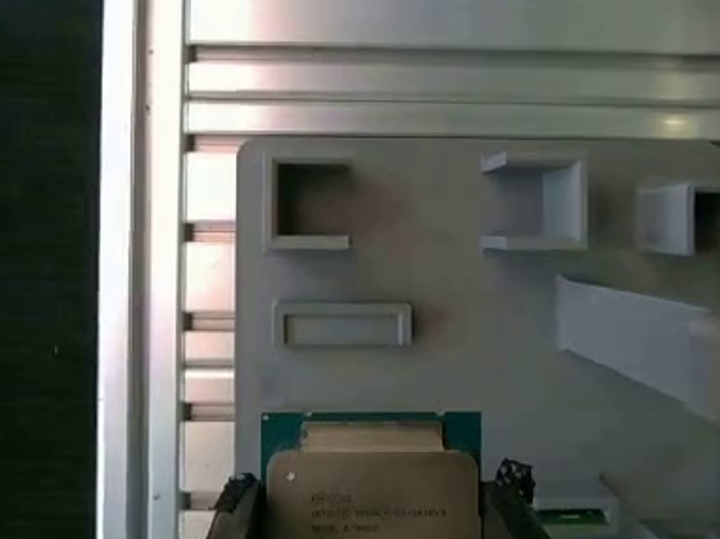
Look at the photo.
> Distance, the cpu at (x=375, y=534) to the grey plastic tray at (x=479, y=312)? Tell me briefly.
About 19.1 cm.
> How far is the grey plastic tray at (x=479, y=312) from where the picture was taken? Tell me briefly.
Roughly 33.4 cm.
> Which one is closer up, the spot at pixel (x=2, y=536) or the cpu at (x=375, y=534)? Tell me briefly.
That would be the cpu at (x=375, y=534).
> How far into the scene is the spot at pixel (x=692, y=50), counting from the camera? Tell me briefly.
Around 34.0 cm.
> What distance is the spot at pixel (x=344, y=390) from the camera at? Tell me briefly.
I'd estimate 33.1 cm.
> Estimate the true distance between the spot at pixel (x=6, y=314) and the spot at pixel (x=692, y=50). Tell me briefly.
Roughly 107.5 cm.
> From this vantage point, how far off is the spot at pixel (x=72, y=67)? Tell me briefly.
112.6 cm, roughly.
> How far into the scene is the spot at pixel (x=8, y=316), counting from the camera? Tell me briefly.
Estimated at 114.0 cm.
